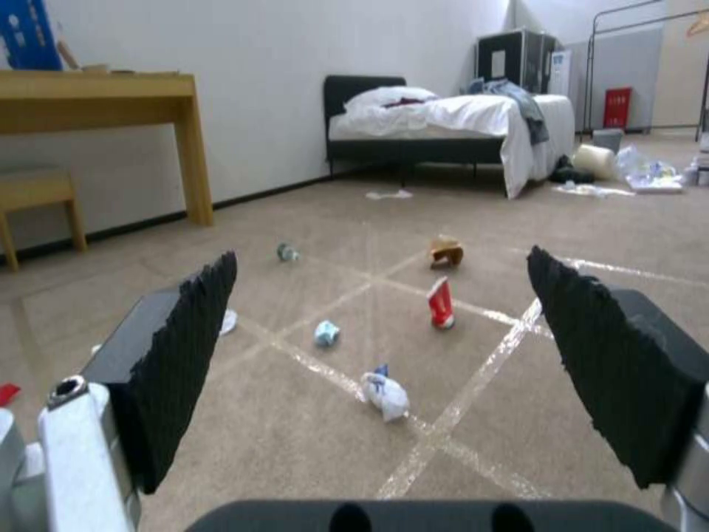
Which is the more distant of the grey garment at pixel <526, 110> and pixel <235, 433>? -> For the grey garment at pixel <526, 110> versus pixel <235, 433>, the deeper object is the grey garment at pixel <526, 110>.
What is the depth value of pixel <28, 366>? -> From where the picture was taken, pixel <28, 366> is about 1.16 meters away.
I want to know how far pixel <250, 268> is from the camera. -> Pixel <250, 268> is at a depth of 1.78 meters.
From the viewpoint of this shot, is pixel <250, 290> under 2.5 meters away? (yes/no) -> Yes.
